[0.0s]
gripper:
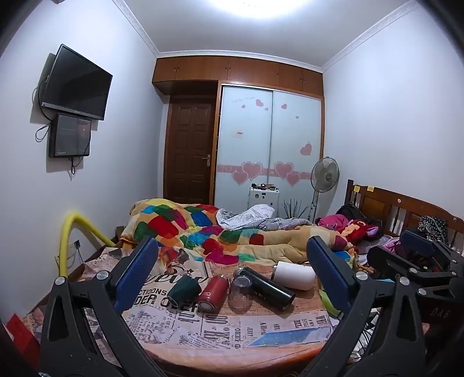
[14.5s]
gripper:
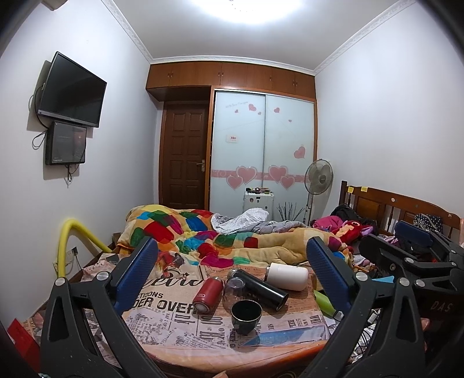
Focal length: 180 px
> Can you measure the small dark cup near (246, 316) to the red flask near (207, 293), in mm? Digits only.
125
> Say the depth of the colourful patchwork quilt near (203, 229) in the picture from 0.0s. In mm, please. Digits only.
1102
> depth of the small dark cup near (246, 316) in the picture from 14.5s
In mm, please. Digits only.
361
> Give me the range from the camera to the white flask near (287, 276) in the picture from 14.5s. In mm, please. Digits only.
490
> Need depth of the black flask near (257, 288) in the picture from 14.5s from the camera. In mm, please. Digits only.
456
